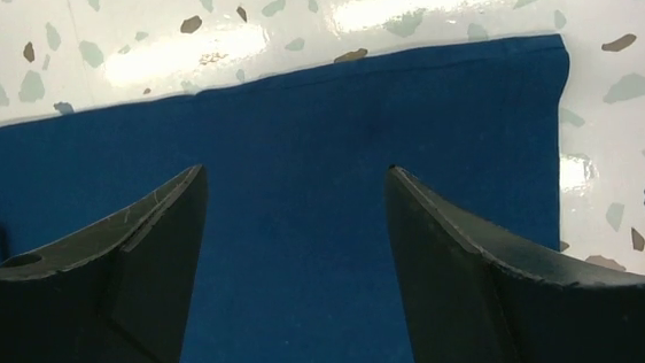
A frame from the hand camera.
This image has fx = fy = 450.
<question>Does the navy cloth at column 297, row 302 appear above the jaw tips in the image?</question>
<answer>No.</answer>
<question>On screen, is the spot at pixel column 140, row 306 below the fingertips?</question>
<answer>Yes.</answer>
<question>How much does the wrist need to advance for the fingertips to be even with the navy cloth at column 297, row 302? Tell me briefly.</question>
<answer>0.9 centimetres in the pointing direction.</answer>
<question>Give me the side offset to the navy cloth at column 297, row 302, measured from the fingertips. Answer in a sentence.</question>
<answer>It comes to 0.1 centimetres to the right.</answer>
